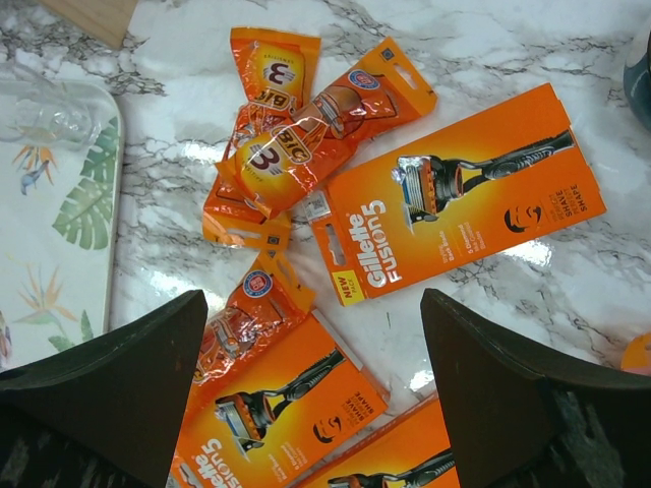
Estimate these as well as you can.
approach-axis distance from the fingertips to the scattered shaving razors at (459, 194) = 13 cm.
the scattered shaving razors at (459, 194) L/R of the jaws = Right.
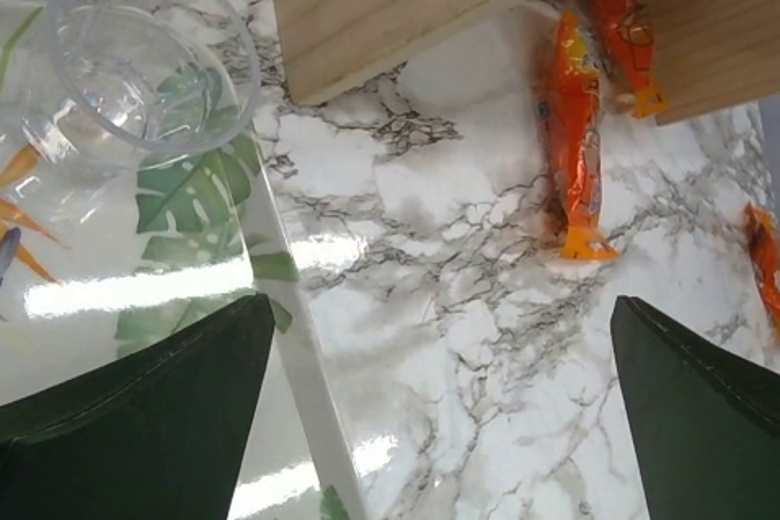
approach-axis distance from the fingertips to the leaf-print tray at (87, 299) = 5 cm.
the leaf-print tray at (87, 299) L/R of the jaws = Left.
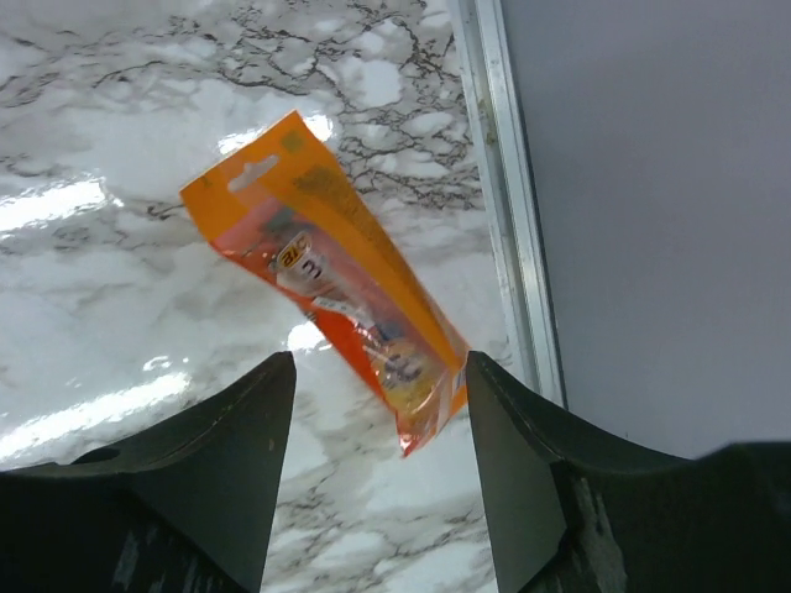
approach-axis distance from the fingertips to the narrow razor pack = 6 cm.
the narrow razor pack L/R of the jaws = Left.
